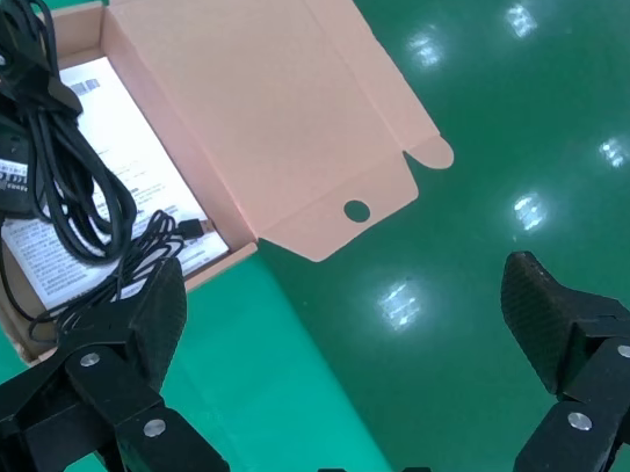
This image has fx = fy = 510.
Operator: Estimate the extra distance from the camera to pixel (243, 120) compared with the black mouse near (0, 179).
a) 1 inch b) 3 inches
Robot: b
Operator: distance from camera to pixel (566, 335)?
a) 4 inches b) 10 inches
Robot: a
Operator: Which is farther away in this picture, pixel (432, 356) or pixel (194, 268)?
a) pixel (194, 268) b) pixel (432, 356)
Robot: b
